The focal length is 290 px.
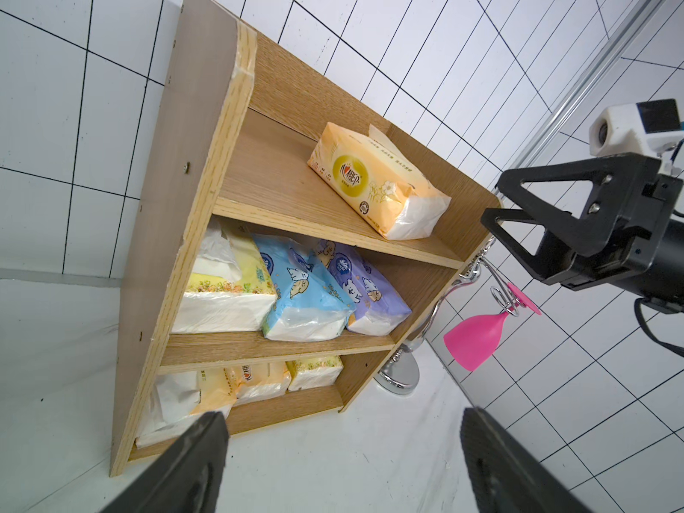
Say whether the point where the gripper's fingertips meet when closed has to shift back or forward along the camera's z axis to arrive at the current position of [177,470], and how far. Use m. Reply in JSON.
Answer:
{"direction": "back", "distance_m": 0.026}

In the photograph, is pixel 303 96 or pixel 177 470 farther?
pixel 303 96

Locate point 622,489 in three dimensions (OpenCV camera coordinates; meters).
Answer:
(0.542, 0.425, 0.565)

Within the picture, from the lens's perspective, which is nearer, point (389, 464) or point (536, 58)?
point (389, 464)

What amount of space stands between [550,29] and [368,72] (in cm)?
40.4

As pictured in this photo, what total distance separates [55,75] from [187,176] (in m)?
0.291

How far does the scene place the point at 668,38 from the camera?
0.598 meters

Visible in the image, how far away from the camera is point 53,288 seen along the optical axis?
1.284 ft

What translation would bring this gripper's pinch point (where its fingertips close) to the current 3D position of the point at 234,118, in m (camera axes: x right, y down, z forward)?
(-0.052, -0.116, 0.049)

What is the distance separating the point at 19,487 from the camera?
0.824ft

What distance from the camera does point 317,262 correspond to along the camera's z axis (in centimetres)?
38.3

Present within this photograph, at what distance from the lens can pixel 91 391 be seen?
0.330 meters

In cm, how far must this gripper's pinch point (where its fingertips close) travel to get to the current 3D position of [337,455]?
41.1

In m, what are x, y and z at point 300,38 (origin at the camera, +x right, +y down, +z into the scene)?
(-0.057, -0.281, 0.394)

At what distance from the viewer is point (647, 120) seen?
21.2cm

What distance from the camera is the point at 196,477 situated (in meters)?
0.077

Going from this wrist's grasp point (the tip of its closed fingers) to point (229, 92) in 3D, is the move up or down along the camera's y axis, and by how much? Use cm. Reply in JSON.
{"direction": "up", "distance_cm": 12.4}

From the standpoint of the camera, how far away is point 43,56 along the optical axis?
29.9 cm

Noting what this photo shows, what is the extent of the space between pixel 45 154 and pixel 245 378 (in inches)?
14.09

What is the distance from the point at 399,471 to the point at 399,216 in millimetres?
422

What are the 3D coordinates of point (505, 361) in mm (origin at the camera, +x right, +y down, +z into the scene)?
(418, 252, 746)

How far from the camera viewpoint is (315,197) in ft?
0.833

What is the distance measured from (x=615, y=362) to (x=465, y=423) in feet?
2.423

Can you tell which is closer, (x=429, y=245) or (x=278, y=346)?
(x=278, y=346)

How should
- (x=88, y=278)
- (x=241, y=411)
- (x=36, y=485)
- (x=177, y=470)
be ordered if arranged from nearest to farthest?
(x=177, y=470), (x=36, y=485), (x=241, y=411), (x=88, y=278)

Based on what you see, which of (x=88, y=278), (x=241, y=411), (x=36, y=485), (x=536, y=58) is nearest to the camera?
(x=36, y=485)

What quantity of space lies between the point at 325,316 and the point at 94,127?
362 millimetres
